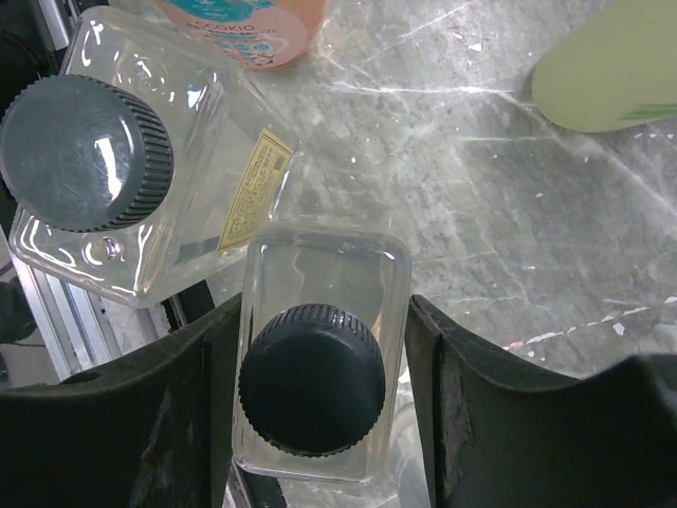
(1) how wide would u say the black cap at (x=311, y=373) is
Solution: 3.3 centimetres
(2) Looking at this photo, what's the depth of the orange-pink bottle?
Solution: 19.9 centimetres
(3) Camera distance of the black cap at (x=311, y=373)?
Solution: 9.4 centimetres
